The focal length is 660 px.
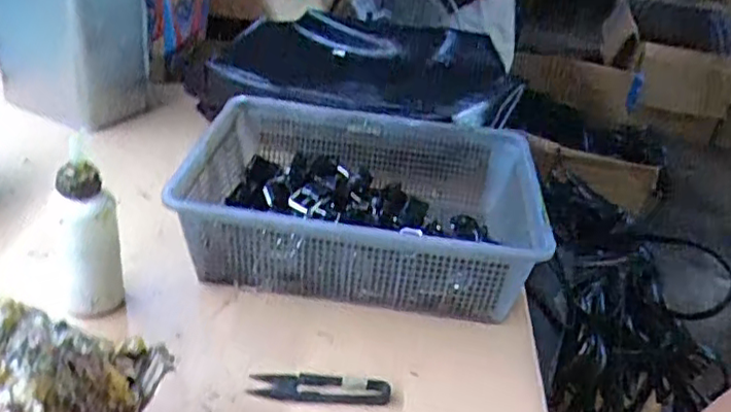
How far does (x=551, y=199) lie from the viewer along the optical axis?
52.13 inches

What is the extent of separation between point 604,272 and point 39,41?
95.5 centimetres

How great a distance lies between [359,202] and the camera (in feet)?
2.134

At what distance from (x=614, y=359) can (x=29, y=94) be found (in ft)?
3.026

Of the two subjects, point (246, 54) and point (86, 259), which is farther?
point (246, 54)

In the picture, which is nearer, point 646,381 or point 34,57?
point 34,57

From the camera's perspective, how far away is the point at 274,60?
1137 mm

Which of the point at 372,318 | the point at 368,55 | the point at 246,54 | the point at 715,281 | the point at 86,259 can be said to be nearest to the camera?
the point at 86,259

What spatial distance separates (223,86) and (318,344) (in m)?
0.379

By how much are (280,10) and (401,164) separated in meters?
0.478

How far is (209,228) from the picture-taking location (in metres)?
0.518

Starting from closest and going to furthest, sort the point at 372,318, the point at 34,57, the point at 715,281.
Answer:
the point at 372,318 → the point at 34,57 → the point at 715,281

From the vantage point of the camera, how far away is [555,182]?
133.5 cm

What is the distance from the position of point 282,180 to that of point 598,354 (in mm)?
646

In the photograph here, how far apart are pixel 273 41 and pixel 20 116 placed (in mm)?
427

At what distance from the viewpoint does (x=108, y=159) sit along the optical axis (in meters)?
0.753

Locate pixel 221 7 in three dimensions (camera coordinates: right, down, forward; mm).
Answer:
(-242, -334, 1117)

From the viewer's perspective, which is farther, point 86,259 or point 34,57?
point 34,57

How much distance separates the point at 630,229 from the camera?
1.255 m

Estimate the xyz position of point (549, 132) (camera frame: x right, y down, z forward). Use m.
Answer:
(0.794, -0.318, 2.861)

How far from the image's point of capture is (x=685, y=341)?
3.587 feet

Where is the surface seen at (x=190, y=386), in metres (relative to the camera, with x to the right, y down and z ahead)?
(-0.122, 0.126, 0.462)

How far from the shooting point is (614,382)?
3.420 ft
